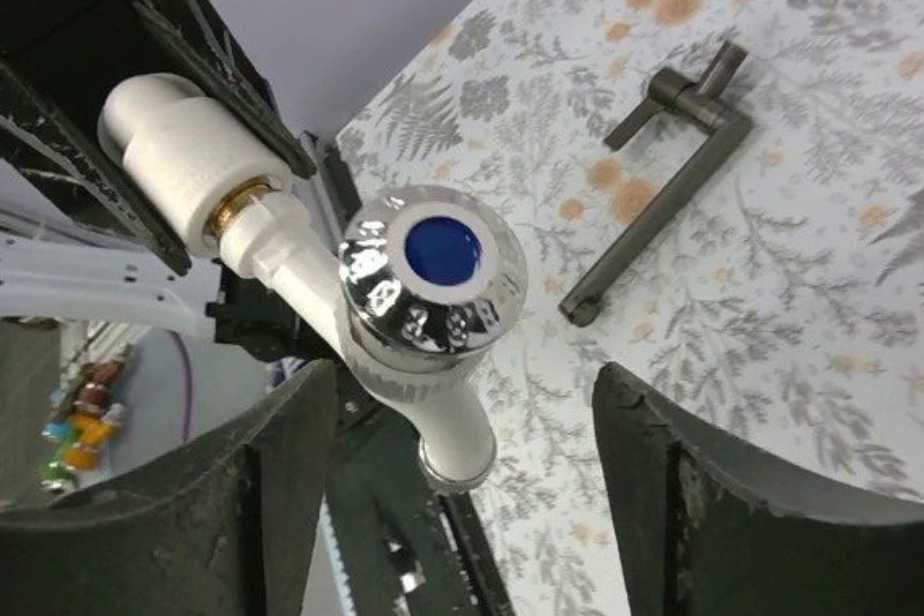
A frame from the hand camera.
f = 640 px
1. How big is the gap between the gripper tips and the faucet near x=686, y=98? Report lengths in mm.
About 397 millimetres
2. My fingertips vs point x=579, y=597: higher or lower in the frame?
Higher
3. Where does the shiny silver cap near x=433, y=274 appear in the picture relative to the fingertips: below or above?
Above
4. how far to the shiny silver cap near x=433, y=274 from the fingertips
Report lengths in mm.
About 37 millimetres
